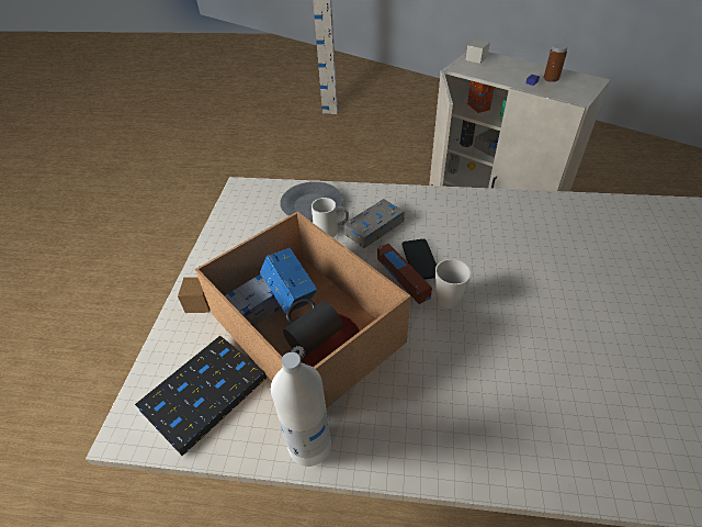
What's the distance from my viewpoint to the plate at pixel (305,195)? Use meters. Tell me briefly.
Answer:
Around 1.56 m.
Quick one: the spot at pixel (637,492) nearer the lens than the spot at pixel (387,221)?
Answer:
yes
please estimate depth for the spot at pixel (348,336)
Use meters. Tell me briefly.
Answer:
About 1.14 m from the camera.
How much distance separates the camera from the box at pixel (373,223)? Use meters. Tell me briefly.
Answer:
Somewhere near 1.39 m.
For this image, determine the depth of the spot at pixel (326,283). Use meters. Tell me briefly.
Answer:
It's about 1.28 m away.
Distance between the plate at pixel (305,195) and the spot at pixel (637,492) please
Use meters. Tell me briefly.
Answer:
That's roughly 1.15 m.
